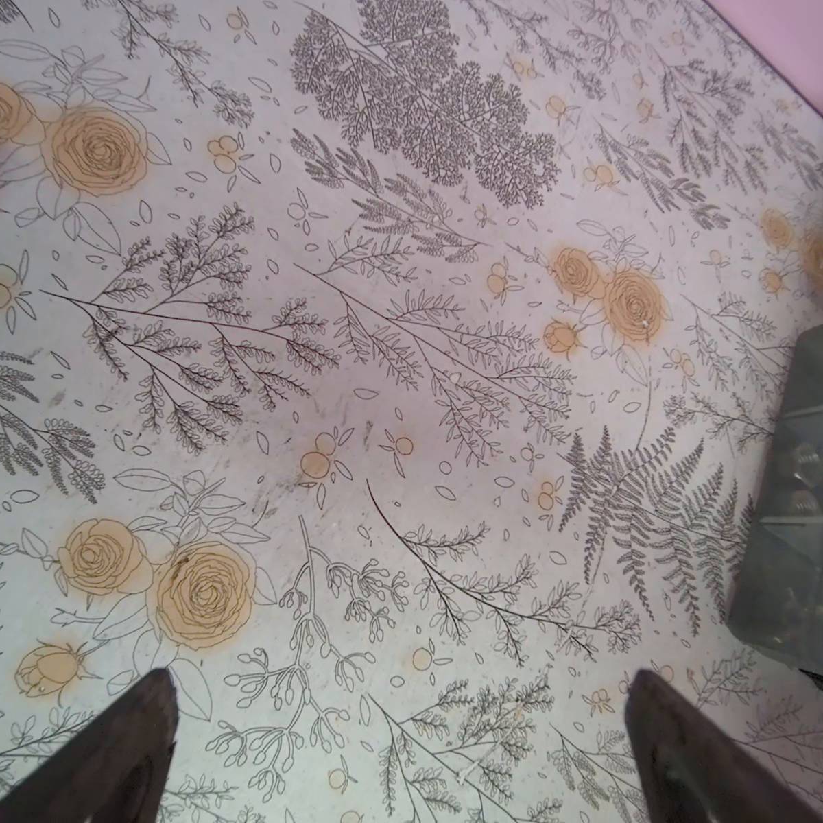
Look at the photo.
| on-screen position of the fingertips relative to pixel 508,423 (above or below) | below |
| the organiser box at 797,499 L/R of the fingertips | right |
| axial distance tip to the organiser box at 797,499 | 14.2 centimetres |
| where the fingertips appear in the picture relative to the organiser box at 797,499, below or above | below |
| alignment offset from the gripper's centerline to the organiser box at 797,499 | 21.3 centimetres to the right, 5.3 centimetres down |
